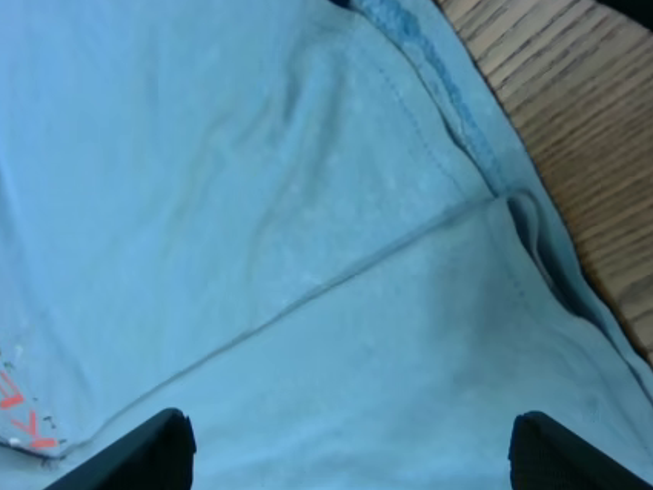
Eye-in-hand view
In camera coordinates, the spot at (97,154) has a depth of 25 cm.
The spot at (246,34) lies at roughly 18 cm from the camera.
The photo places the spot at (323,200) at a depth of 19 cm.
Taking depth into account, the spot at (97,154) and the spot at (541,423) are 24 cm apart.
The range from the camera to the spot at (526,231) is 16 cm.
